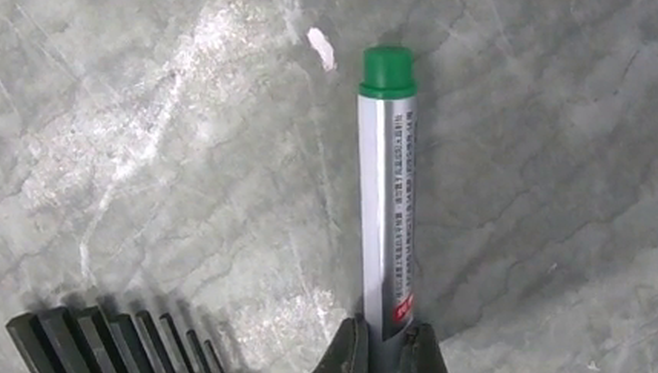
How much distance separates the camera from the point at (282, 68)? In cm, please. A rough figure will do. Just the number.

13

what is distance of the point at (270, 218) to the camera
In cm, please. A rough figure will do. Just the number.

14

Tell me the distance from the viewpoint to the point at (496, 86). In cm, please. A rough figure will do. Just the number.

13

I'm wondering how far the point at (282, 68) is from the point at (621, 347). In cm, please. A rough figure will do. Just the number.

10

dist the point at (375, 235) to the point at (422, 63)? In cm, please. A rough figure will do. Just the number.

3

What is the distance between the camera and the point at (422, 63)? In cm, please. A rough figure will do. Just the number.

13

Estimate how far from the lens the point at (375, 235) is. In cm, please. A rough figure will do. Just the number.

13

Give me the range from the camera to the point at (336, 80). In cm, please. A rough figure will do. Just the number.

13

